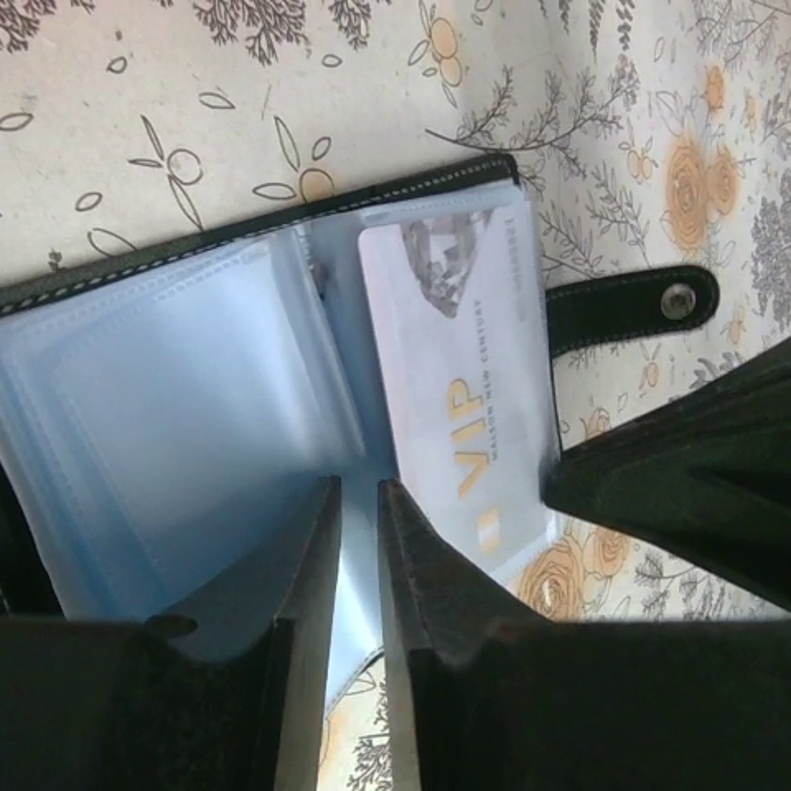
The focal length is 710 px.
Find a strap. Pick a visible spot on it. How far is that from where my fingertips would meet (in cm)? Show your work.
Where the fingertips would meet: at (359, 492), depth ≈ 14.9 cm
Strap: at (645, 304), depth ≈ 21.3 cm
Forward = object depth − fingertip depth = 21.3 − 14.9 = 6.4 cm
Right of the fingertips ≈ 8.5 cm
Down from the fingertips ≈ -4.9 cm
Distance = √(forward² + right² + down²) = √(6.4² + 8.5² + (-4.9)²) = 11.7 cm
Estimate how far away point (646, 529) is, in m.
0.178
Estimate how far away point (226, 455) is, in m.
0.129
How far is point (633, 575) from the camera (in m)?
0.263
